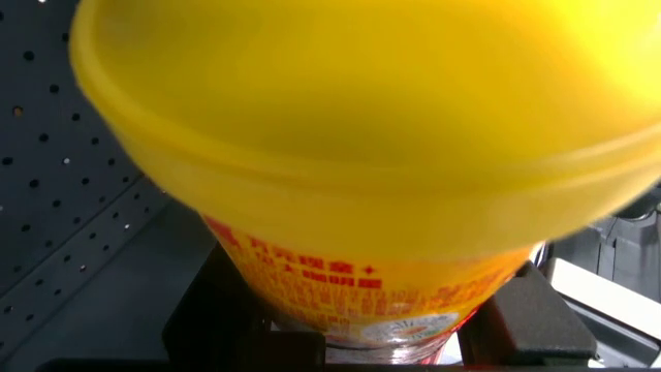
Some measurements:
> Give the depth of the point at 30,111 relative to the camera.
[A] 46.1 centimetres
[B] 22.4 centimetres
B
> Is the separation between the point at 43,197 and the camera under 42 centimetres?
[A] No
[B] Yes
B
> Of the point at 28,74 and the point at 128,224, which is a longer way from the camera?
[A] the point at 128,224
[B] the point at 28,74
A
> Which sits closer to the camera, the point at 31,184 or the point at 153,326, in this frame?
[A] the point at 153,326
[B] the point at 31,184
B
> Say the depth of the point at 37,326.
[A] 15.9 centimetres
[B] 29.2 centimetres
B
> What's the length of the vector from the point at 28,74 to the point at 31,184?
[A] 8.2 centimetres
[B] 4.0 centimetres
A
